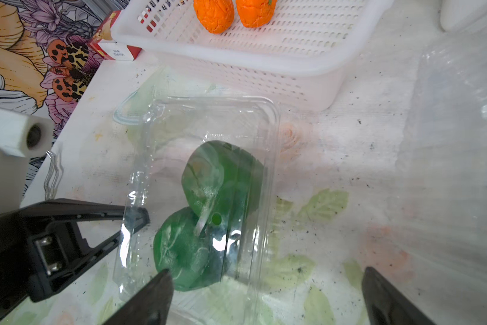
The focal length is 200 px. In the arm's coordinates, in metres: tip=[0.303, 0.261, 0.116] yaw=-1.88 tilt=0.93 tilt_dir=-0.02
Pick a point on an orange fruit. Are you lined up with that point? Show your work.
Orange fruit: at (212, 0)
Where the gripper would land if lowered vertically: (307, 266)
Error right in the image: about -0.115 m
Error up in the image: about 0.353 m
Image right, in the arm's axes = (cos(yaw), sin(yaw)) = (cos(-1.88), sin(-1.88)) = (-0.304, -0.953)
Image up, in the arm's axes = (-sin(yaw), cos(yaw)) = (0.953, -0.304)
Move = error right * image right + error up * image up = -0.115 * (-0.304, -0.953) + 0.353 * (0.953, -0.304) = (0.371, 0.002) m
Target = tip + move = (0.303, 0.261) + (0.371, 0.002) = (0.674, 0.263) m
Distance to move = sqrt(0.371^2 + 0.002^2) = 0.371 m
Lined up (within 0.02 m)? 0.371 >= 0.02, so no
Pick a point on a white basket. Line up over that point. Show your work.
White basket: at (341, 6)
Where the gripper would land if lowered vertically: (307, 266)
Error right in the image: about 0.071 m
Error up in the image: about 0.316 m
Image right, in the arm's axes = (cos(yaw), sin(yaw)) = (cos(-1.88), sin(-1.88)) = (-0.304, -0.953)
Image up, in the arm's axes = (-sin(yaw), cos(yaw)) = (0.953, -0.304)
Move = error right * image right + error up * image up = 0.071 * (-0.304, -0.953) + 0.316 * (0.953, -0.304) = (0.280, -0.164) m
Target = tip + move = (0.303, 0.261) + (0.280, -0.164) = (0.583, 0.097) m
Distance to move = sqrt(0.280^2 + (-0.164)^2) = 0.324 m
Lined up already (within 0.02 m)? 0.324 >= 0.02, so no
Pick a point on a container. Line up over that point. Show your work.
Container: at (185, 124)
Where the gripper would land if lowered vertically: (307, 266)
Error right in the image: about -0.179 m
Error up in the image: about 0.183 m
Image right, in the arm's axes = (cos(yaw), sin(yaw)) = (cos(-1.88), sin(-1.88)) = (-0.304, -0.953)
Image up, in the arm's axes = (-sin(yaw), cos(yaw)) = (0.953, -0.304)
Move = error right * image right + error up * image up = -0.179 * (-0.304, -0.953) + 0.183 * (0.953, -0.304) = (0.229, 0.115) m
Target = tip + move = (0.303, 0.261) + (0.229, 0.115) = (0.532, 0.376) m
Distance to move = sqrt(0.229^2 + 0.115^2) = 0.256 m
Lined up already (within 0.02 m)? 0.256 >= 0.02, so no
